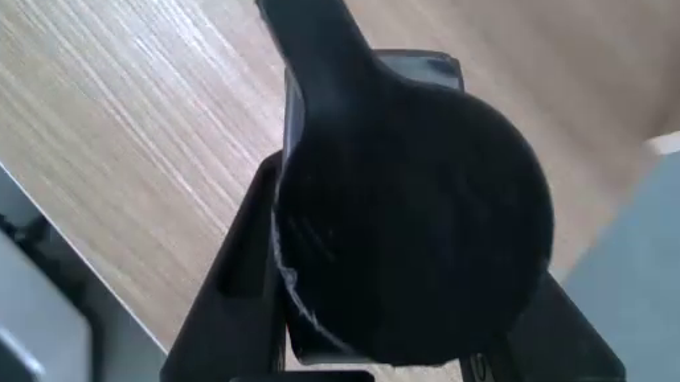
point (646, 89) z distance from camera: 13 inches.
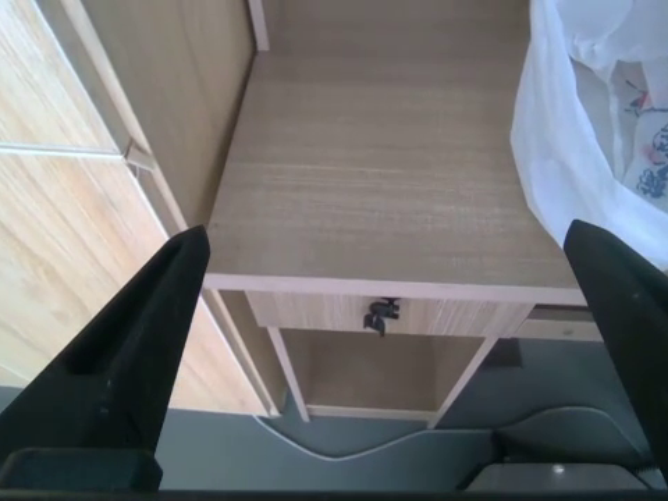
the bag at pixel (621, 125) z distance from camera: 20 inches.
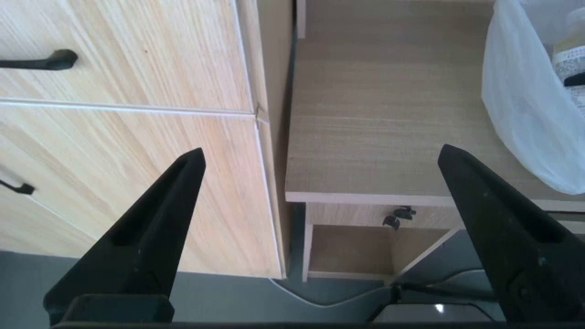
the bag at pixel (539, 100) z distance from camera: 14 inches.
